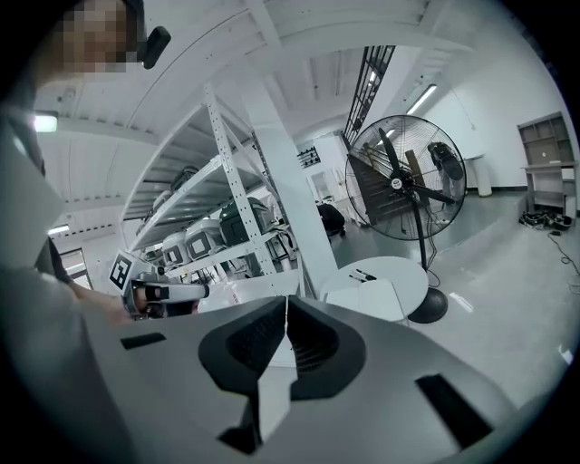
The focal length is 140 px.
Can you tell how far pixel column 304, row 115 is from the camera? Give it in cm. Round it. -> 476cm or so.
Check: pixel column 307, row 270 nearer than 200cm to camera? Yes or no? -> yes
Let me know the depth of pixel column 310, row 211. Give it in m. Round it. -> Maybe 0.96m.
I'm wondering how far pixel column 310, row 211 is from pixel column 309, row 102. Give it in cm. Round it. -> They're about 588cm apart.
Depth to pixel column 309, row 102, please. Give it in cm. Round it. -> Close to 422cm.
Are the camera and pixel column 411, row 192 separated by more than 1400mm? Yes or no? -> no
